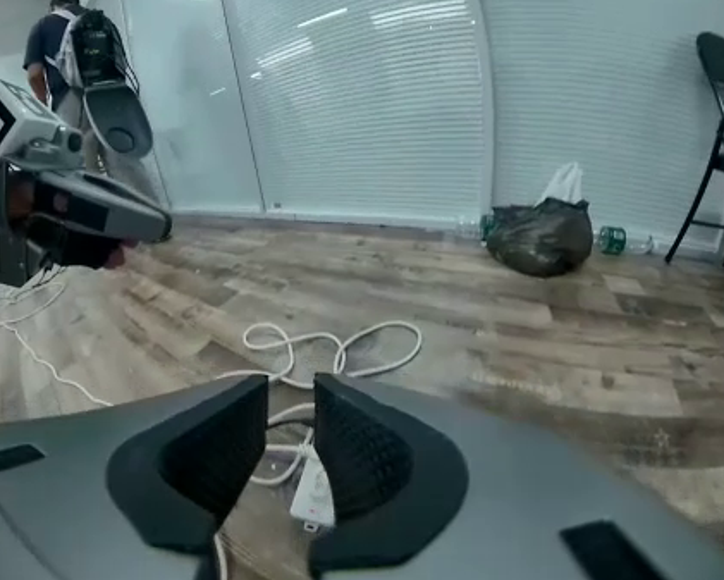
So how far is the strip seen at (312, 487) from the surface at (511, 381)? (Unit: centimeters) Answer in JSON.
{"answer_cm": 38.4}

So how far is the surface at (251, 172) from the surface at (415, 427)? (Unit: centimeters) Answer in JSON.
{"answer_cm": 150.2}

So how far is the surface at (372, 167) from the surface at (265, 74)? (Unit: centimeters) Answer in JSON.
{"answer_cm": 69.2}

